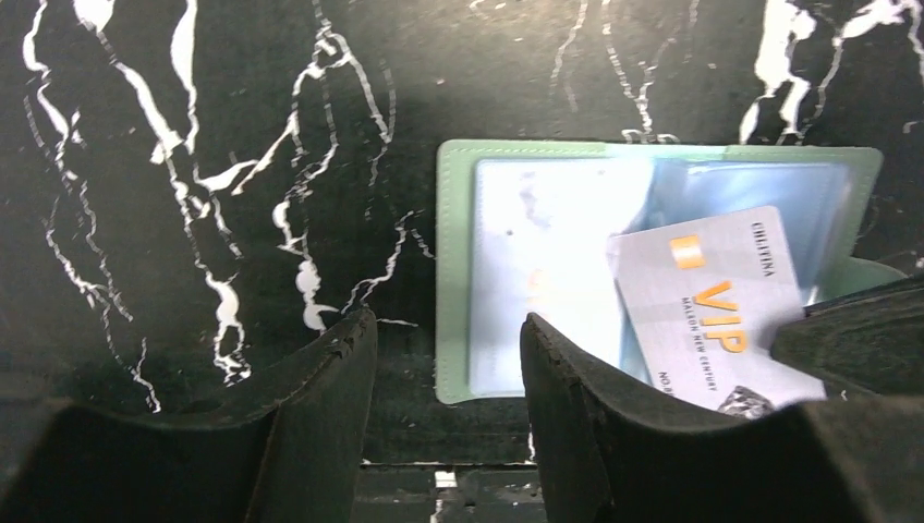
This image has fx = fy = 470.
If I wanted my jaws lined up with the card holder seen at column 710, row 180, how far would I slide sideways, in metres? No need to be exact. Right 0.09 metres
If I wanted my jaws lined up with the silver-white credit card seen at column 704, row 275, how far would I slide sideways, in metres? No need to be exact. Right 0.09 metres
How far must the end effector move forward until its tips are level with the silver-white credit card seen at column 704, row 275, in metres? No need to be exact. Roughly 0.02 metres
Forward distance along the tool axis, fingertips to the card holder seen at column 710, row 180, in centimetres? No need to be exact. Roughly 5 centimetres
